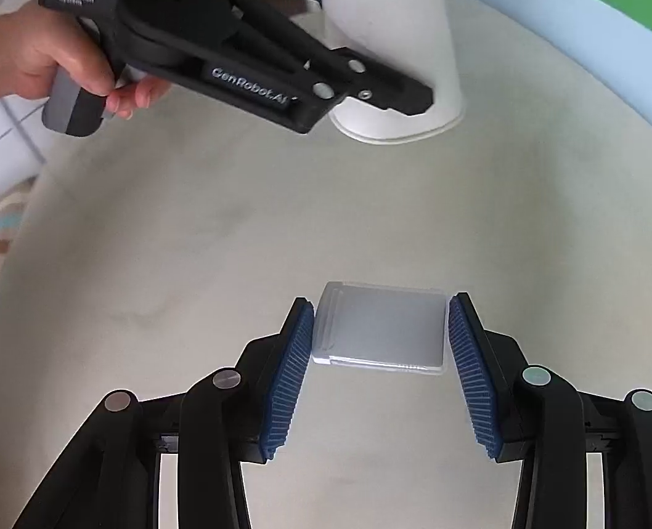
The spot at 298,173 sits twenty-eight centimetres from the camera.
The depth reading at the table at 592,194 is twenty-one centimetres.
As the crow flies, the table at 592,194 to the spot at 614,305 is nine centimetres.
